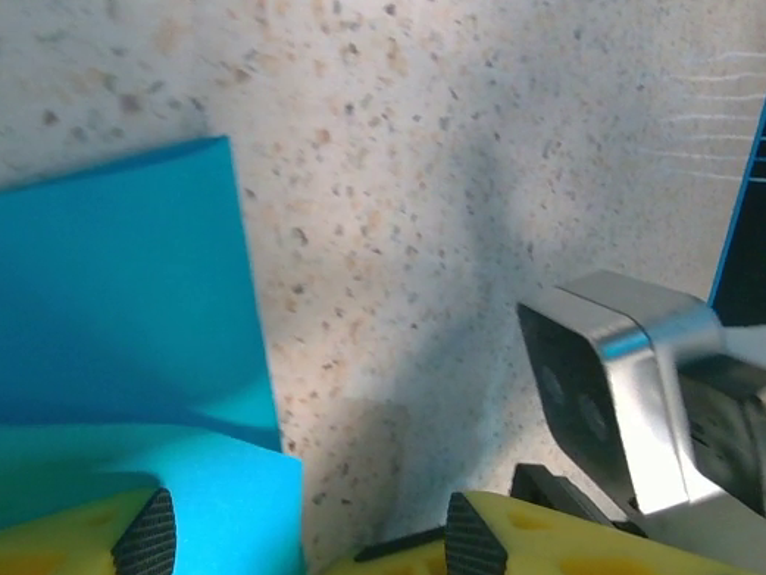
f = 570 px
How would you describe where the paper plane @ [50, 340] is, relative to the fingers, on all three gripper axes?
1) left: 3.6 centimetres, down: 3.3 centimetres, back: 0.0 centimetres 2) right: 3.6 centimetres, down: 3.3 centimetres, back: 0.0 centimetres 3) left: 3.6 centimetres, up: 3.3 centimetres, back: 0.0 centimetres 4) right: 3.6 centimetres, up: 3.3 centimetres, back: 0.0 centimetres
3
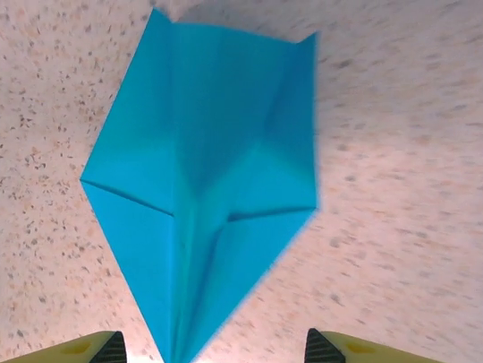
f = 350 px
How would you describe where the teal-blue paper plane is, relative to the fingers, on all three gripper axes?
Left: 0.7 centimetres, up: 0.1 centimetres, forward: 10.2 centimetres
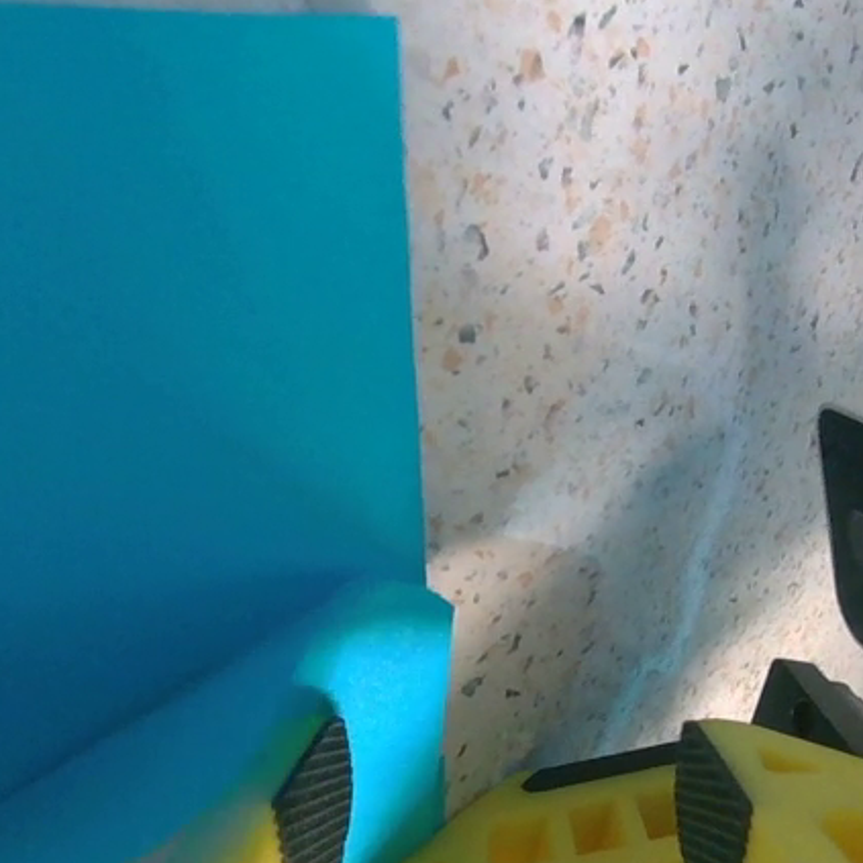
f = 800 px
How would you describe where the paper plane @ [115, 384] is, relative to the fingers, on all three gripper axes?
1) right: 3.1 centimetres, down: 5.0 centimetres, back: 1.0 centimetres 2) left: 3.1 centimetres, down: 5.0 centimetres, back: 1.0 centimetres 3) left: 3.1 centimetres, up: 5.0 centimetres, back: 1.0 centimetres 4) right: 3.1 centimetres, up: 5.0 centimetres, back: 1.0 centimetres
3
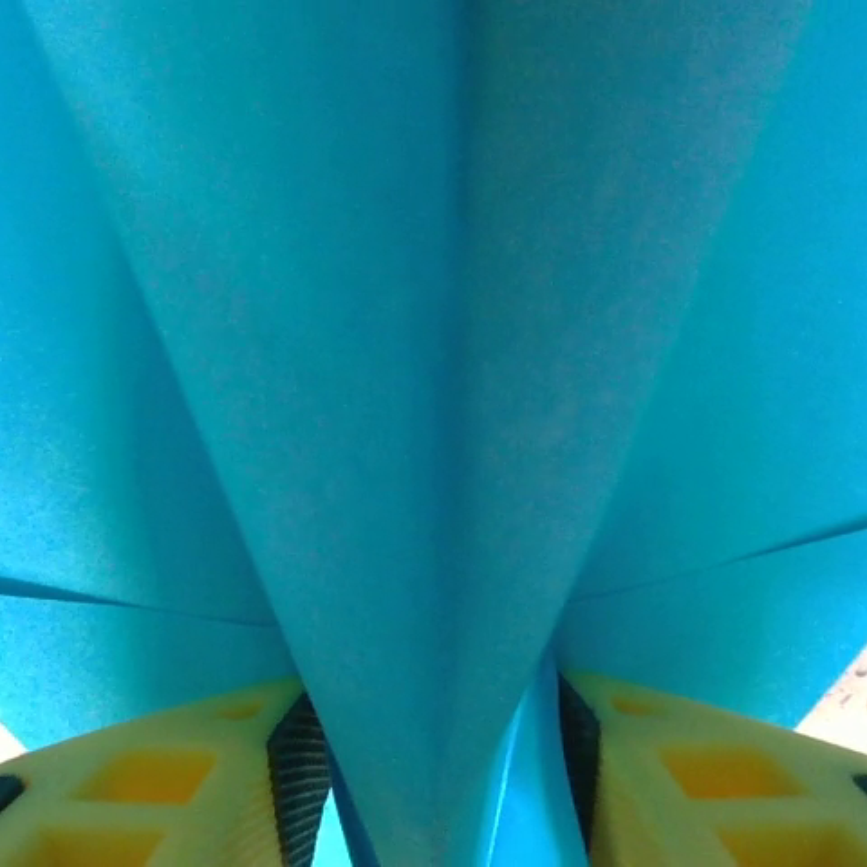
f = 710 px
How would you describe where the teal paper @ [438, 362] is, relative to the fingers, on all three gripper axes?
1) right: 0.0 centimetres, up: 5.1 centimetres, back: 1.0 centimetres 2) right: 0.0 centimetres, down: 5.1 centimetres, back: 1.0 centimetres
1
